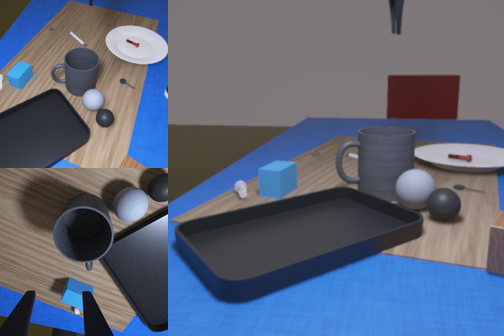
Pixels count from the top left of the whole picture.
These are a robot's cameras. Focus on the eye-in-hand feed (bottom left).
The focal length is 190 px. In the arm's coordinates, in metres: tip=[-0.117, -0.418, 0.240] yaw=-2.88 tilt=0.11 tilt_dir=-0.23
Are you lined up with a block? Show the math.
Block: at (75, 292)
Where the gripper would land: (78, 210)
Offset right in the picture ≈ -0.002 m
Offset up in the picture ≈ -0.162 m
Picture right, in the arm's axes = (cos(yaw), sin(yaw)) = (cos(-2.88), sin(-2.88)) = (-0.966, -0.259)
Picture up, in the arm's axes = (-sin(yaw), cos(yaw)) = (0.259, -0.966)
Move = offset right × picture right + offset up × picture up = -0.002 × (-0.966, -0.259) + (-0.162) × (0.259, -0.966) = (-0.040, 0.157) m
Goal = tip + move = (-0.117, -0.418) + (-0.040, 0.157) = (-0.157, -0.261) m
Distance to move = √((-0.040)² + 0.157²) = 0.162 m
Lined up (within 0.02 m)? 0.162 ≥ 0.02, so no
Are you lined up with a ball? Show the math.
Ball: at (130, 204)
Where the gripper would land: (78, 210)
Offset right in the picture ≈ 0.082 m
Offset up in the picture ≈ 0.027 m
Picture right, in the arm's axes = (cos(yaw), sin(yaw)) = (cos(-2.88), sin(-2.88)) = (-0.966, -0.259)
Picture up, in the arm's axes = (-sin(yaw), cos(yaw)) = (0.259, -0.966)
Move = offset right × picture right + offset up × picture up = 0.082 × (-0.966, -0.259) + 0.027 × (0.259, -0.966) = (-0.072, -0.047) m
Goal = tip + move = (-0.117, -0.418) + (-0.072, -0.047) = (-0.189, -0.465) m
Distance to move = √((-0.072)² + (-0.047)²) = 0.086 m
Lined up (within 0.02 m)? 0.086 ≥ 0.02, so no
